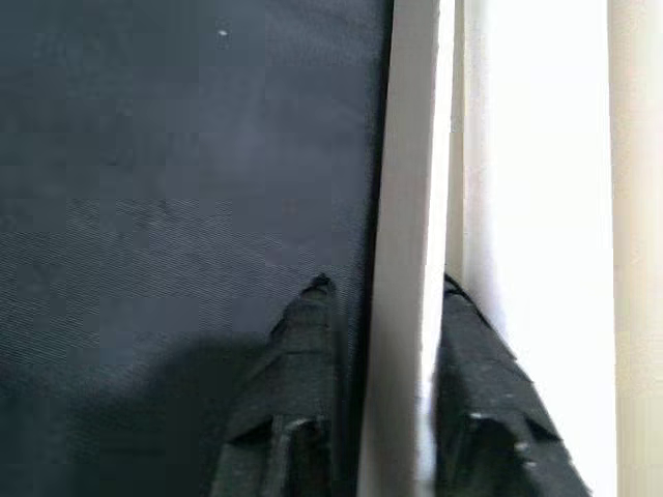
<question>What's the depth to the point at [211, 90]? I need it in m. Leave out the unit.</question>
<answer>0.136</answer>
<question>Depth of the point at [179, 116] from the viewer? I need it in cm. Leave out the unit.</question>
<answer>13.1</answer>
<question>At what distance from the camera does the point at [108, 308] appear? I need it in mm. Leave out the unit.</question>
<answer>112</answer>
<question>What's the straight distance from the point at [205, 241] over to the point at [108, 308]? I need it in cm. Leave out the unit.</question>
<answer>3.1</answer>
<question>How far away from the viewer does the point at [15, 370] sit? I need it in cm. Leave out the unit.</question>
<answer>10.3</answer>
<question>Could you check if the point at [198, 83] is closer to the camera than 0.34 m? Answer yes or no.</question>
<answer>yes</answer>
